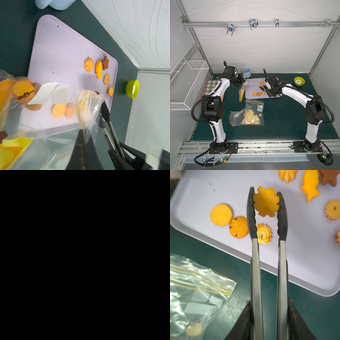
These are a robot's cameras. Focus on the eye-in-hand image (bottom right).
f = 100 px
<question>how far in front of the tool tip is the flower cookie at x=266, y=203, along the approach</question>
<answer>0.072 meters</answer>
<question>In camera terms, does the TCP go up or down to point at the flower cookie at x=266, y=203?</question>
<answer>Up</answer>
<question>What left-right shift would put the TCP in line with the lilac tray at x=306, y=265?</question>
<answer>Right 0.080 meters</answer>
<question>The lilac tray at x=306, y=265 — how far ahead of the fingertips along the approach axis?</question>
<answer>0.114 meters</answer>
